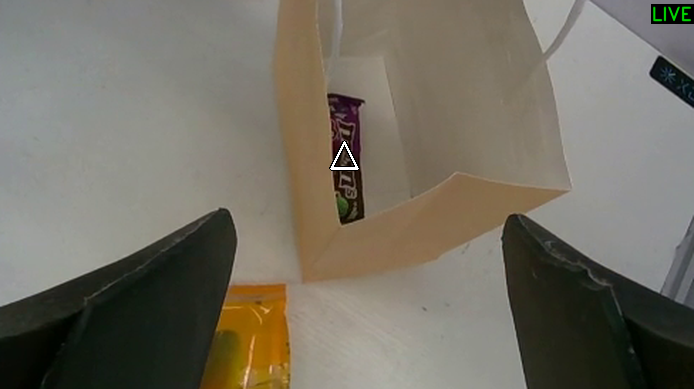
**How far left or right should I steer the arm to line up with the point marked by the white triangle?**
left by 3.7 centimetres

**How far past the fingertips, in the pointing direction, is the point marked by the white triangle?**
roughly 24.0 centimetres

